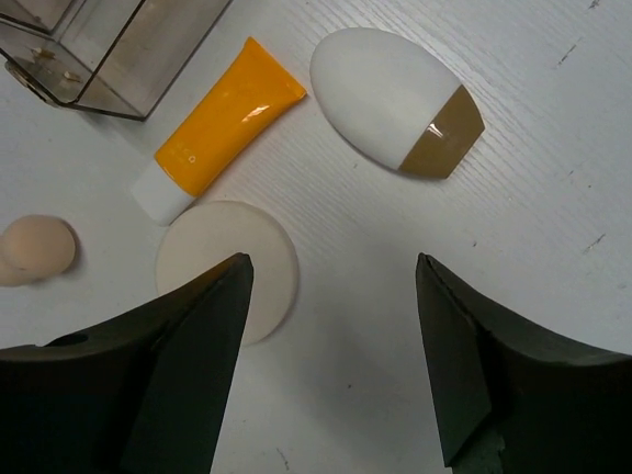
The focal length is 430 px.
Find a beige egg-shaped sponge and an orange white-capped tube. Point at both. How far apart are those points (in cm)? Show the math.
Beige egg-shaped sponge: at (37, 246), depth ≈ 24.9 cm
Orange white-capped tube: at (257, 90), depth ≈ 24.0 cm
Gap in the image plane ≈ 15.8 cm
Depth gap = 24.9 − 24.0 = 0.9 cm
Distance = √(gap in the image plane² + depth gap²) = √(15.8² + 0.9²) = 15.8 cm
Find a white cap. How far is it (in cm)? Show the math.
Position in the image: (157, 193)
Opposite edges: (140, 177), (179, 213)
Size in pixels = √((179 − 140)² + (213 − 177)²) = 53 px
Actual size ≈ 3.1 cm
Depth = focal length × actual size ÷ size in pixels = 430 × 3.1 ÷ 53 = 25.2 cm
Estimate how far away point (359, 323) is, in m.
0.257
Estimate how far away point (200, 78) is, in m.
0.257
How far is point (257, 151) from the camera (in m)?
0.256
